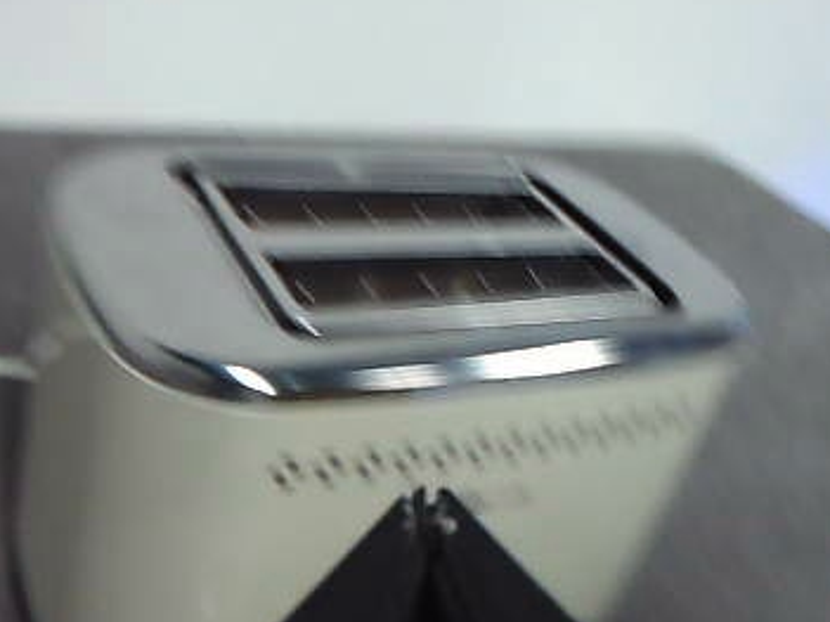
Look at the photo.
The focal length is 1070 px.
Along the tool axis, the toaster sits beyond the tool tip by 170 millimeters.
Relative to the gripper, the toaster is on the left.
